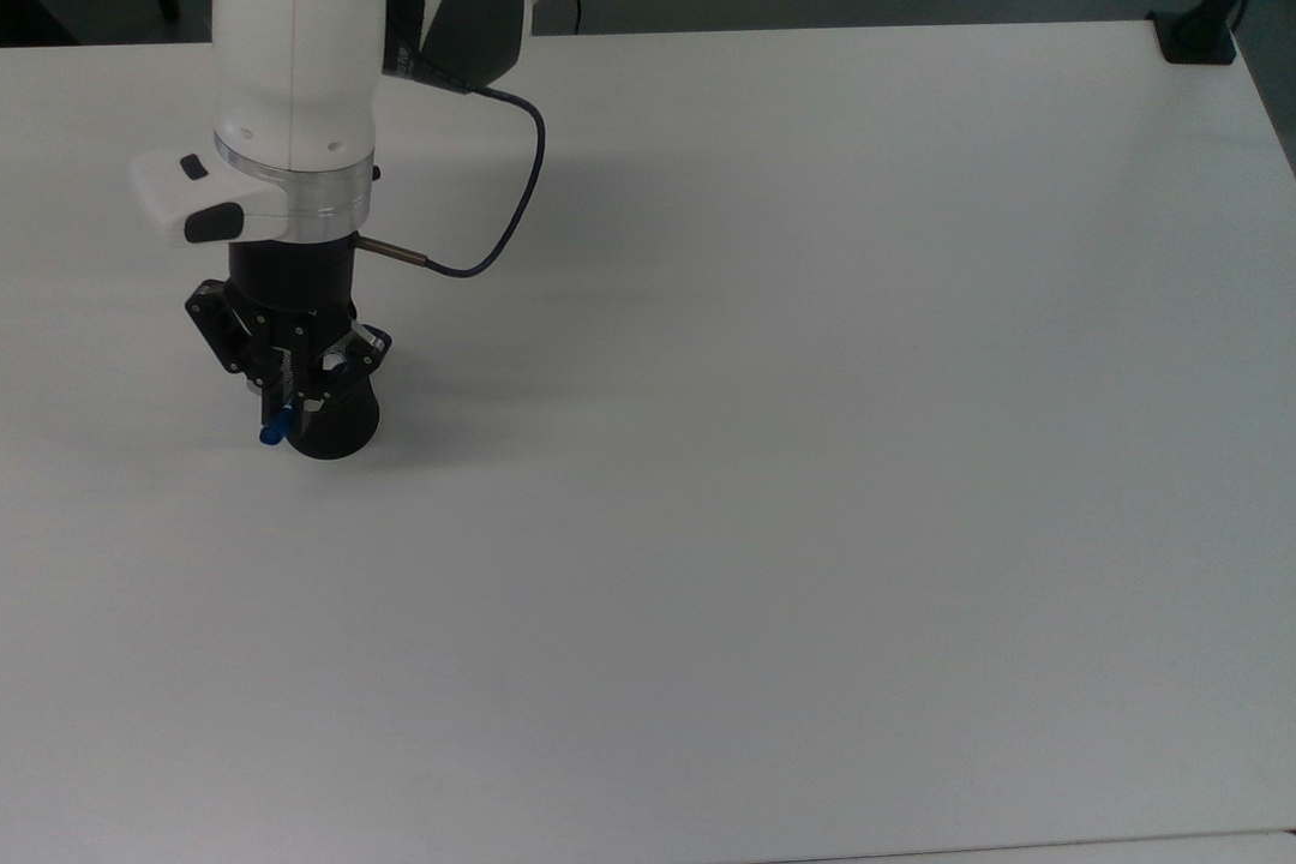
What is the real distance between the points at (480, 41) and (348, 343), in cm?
20.6
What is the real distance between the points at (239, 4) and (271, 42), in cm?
2.3
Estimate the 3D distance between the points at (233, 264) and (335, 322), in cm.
7.1
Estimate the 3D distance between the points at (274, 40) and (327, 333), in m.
0.20
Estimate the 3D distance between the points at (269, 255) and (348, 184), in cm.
6.6
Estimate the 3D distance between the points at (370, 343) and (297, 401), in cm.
7.6
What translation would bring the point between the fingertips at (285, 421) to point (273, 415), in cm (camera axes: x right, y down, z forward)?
-0.7, -0.4, -0.8
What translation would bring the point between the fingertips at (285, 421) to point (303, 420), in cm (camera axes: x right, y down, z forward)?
1.6, -0.1, -1.5
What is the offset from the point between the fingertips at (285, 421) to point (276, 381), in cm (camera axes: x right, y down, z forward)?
-0.1, -2.8, -2.1
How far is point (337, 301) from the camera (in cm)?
66.2
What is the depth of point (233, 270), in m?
0.65
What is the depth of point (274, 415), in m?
0.75
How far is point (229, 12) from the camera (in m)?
0.53
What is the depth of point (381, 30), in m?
0.55
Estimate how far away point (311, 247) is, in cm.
62.6
